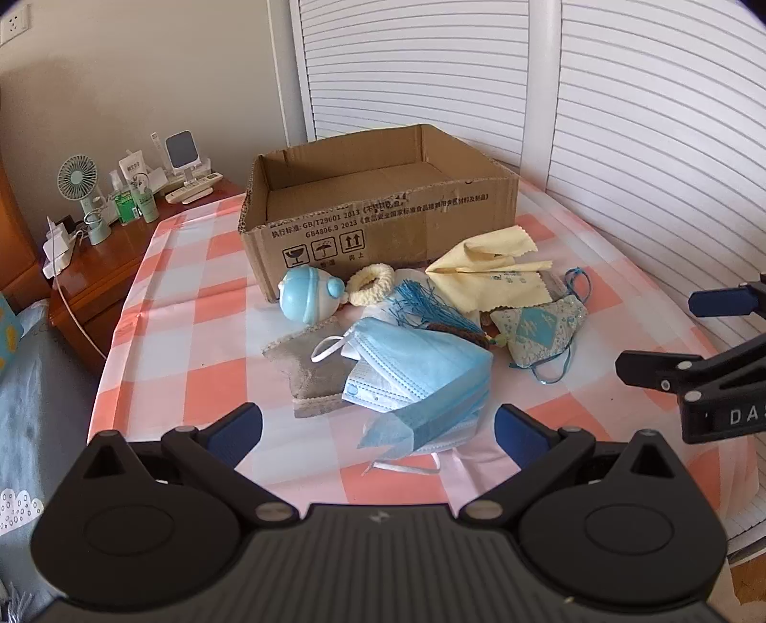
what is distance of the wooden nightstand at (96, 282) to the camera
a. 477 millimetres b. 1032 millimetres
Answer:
a
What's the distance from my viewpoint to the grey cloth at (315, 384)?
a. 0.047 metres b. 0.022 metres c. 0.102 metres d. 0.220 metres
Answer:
d
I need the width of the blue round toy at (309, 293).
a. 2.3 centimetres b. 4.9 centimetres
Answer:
b
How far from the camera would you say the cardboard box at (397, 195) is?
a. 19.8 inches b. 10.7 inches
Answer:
b
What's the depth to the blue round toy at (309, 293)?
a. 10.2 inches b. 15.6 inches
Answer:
a
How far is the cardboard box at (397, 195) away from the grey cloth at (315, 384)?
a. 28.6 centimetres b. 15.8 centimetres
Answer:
b
